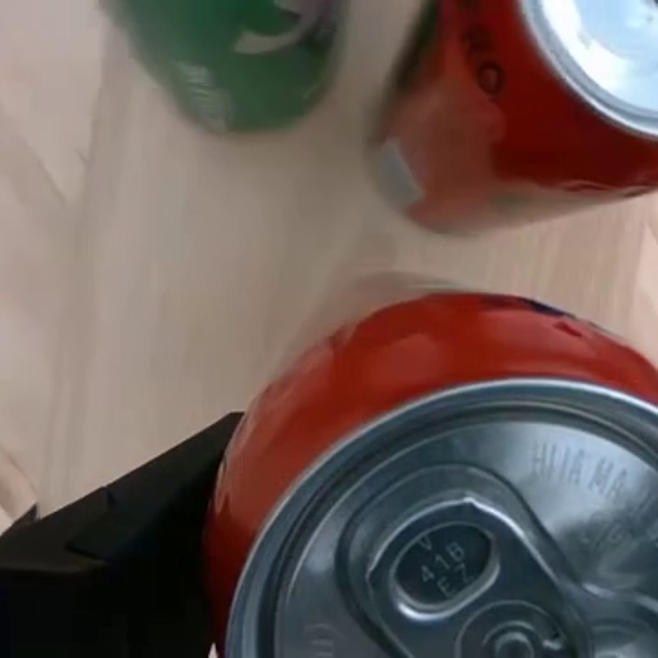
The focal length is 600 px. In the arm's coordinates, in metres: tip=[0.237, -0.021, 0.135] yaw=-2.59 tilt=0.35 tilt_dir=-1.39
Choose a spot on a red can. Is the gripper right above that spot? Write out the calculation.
Red can: at (593, 92)
Spot straight below the gripper: (444, 434)
Offset right in the image ≈ 0.017 m
Offset up in the image ≈ 0.055 m
Image right, in the arm's axes = (cos(yaw), sin(yaw)) = (cos(-2.59), sin(-2.59)) = (-0.852, -0.524)
Image up, in the arm's axes = (-sin(yaw), cos(yaw)) = (0.524, -0.852)
Move = offset right × image right + offset up × image up = 0.017 × (-0.852, -0.524) + 0.055 × (0.524, -0.852) = (0.014, -0.056) m
New position = tip + move = (0.237, -0.021) + (0.014, -0.056) = (0.251, -0.077) m
Length of the move = √(0.014² + (-0.056)²) = 0.058 m
Lined up (within 0.02 m)? 0.058 ≥ 0.02, so no
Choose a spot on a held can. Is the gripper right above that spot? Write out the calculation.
Held can: at (518, 530)
Spot straight below the gripper: (444, 434)
Offset right in the image ≈ -0.002 m
Offset up in the image ≈ -0.001 m
Image right, in the arm's axes = (cos(yaw), sin(yaw)) = (cos(-2.59), sin(-2.59)) = (-0.852, -0.524)
Image up, in the arm's axes = (-sin(yaw), cos(yaw)) = (0.524, -0.852)
Move = offset right × image right + offset up × image up = -0.002 × (-0.852, -0.524) + (-0.001) × (0.524, -0.852) = (0.001, 0.002) m
New position = tip + move = (0.237, -0.021) + (0.001, 0.002) = (0.238, -0.019) m
Length of the move = √(0.001² + 0.002²) = 0.002 m
Lined up (within 0.02 m)? 0.002 < 0.02, so yes
